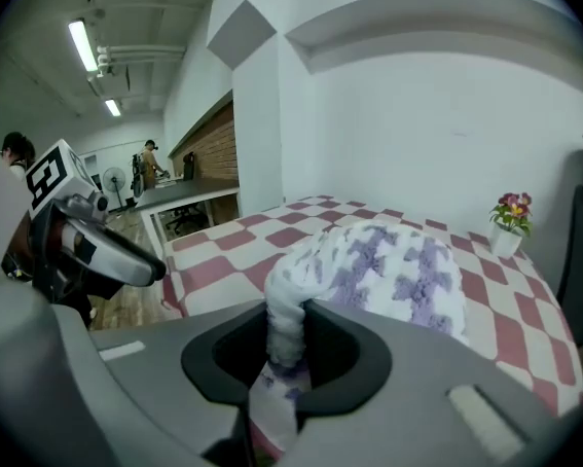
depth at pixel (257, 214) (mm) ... 466
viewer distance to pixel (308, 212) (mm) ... 472
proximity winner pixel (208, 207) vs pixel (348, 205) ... pixel (348, 205)
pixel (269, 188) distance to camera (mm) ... 699
